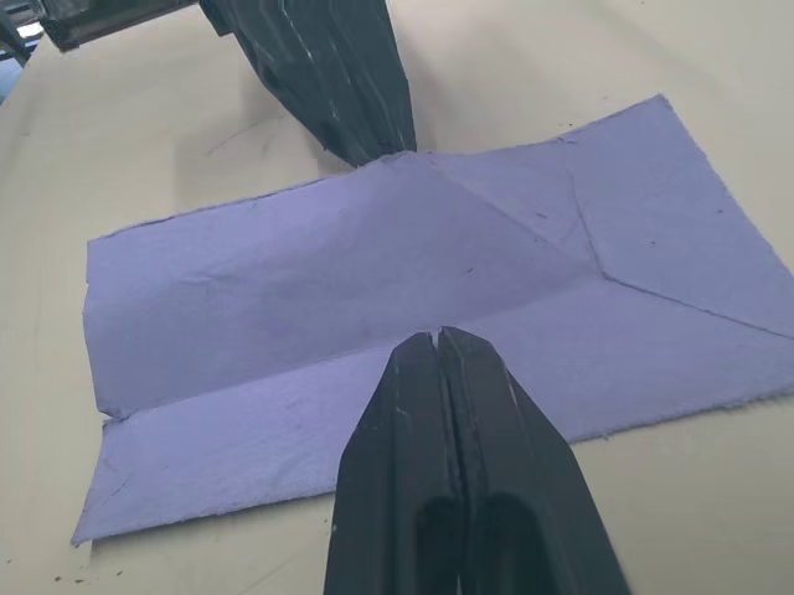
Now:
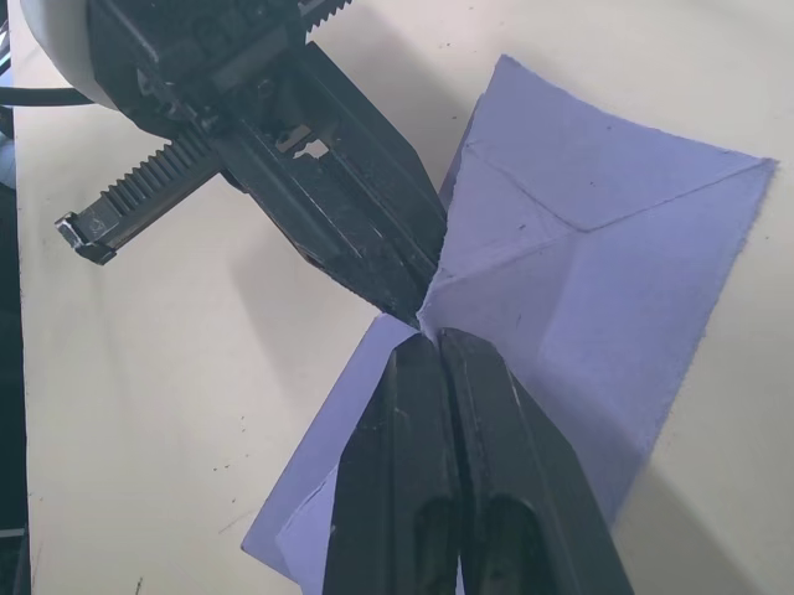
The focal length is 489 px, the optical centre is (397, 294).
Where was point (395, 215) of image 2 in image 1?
moved
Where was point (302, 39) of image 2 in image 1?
out of view
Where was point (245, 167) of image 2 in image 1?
moved
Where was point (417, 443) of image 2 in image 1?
on the gripper
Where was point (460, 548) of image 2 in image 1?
on the gripper
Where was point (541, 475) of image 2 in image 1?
on the gripper
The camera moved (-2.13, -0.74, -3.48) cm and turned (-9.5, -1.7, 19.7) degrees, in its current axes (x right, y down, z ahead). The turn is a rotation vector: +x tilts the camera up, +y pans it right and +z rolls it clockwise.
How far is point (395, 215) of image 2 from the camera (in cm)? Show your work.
Same point in image 1: it moved, so can't triangulate
Depth ≈ 9.9 cm
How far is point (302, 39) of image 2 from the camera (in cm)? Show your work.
Same point in image 1: out of view, so can't triangulate
Depth ≈ 10.6 cm
